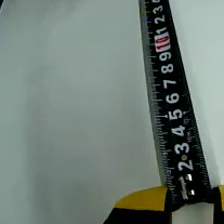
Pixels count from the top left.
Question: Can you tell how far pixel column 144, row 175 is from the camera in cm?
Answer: Approximately 14 cm.

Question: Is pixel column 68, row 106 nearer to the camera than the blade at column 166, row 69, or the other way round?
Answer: Pretty sure it's the blade at column 166, row 69.

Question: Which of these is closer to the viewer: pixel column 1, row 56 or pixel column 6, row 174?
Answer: Pixel column 6, row 174 is in front.

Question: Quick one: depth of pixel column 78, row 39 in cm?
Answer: Somewhere near 18 cm.

